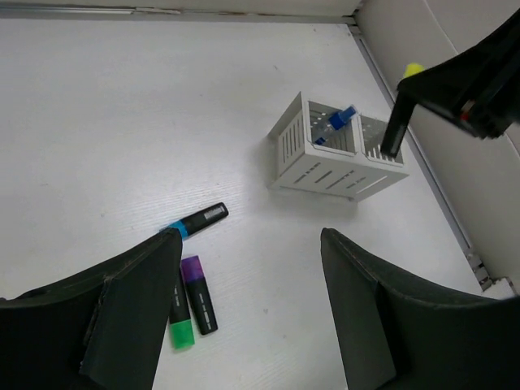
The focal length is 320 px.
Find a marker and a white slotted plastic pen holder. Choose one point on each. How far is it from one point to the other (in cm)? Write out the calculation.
Marker: pixel (196, 283), depth ≈ 42.9 cm
White slotted plastic pen holder: pixel (347, 166), depth ≈ 46.3 cm
Gap across the image ≈ 26.7 cm
Depth gap = 46.3 - 42.9 = 3.4 cm
Total distance = √(gap across the image² + depth gap²) = √(26.7² + 3.4²) = 26.9 cm
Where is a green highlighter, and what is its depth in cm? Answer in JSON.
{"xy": [181, 331], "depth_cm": 40.2}
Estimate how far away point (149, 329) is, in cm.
10.6
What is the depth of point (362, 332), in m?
0.087
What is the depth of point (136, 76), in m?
0.517
